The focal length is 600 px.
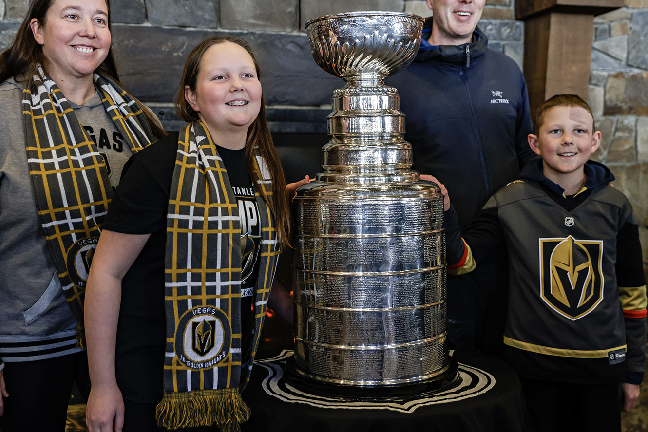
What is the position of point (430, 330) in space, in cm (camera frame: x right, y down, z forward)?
(27, 29, 151)

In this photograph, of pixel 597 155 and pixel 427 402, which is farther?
pixel 597 155

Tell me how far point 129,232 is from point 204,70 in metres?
0.45

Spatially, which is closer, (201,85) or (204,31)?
(201,85)

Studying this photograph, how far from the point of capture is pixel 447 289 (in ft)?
6.52

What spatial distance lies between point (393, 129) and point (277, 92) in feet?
4.46

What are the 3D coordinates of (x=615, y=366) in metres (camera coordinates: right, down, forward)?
(0.91, 0.47, 1.90)

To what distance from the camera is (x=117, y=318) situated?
4.67 feet

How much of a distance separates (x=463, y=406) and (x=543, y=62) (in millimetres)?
2003

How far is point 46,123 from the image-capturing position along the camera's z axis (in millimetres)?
1613

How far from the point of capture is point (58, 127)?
1.62 m

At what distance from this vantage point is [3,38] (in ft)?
8.44

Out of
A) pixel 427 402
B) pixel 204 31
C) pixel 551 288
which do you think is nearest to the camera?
pixel 427 402

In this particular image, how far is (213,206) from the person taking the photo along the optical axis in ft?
4.78

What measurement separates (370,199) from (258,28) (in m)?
1.64

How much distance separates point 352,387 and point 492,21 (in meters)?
2.20

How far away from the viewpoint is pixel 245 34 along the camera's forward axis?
2.77m

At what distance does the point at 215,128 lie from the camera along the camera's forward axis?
61.7 inches

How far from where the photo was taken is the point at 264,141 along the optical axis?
5.48 feet

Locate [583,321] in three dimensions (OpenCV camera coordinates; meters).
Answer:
(0.81, 0.33, 1.88)

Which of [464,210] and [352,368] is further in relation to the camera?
[464,210]

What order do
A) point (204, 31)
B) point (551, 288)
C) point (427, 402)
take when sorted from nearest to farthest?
point (427, 402)
point (551, 288)
point (204, 31)

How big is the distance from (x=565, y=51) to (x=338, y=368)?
2056mm
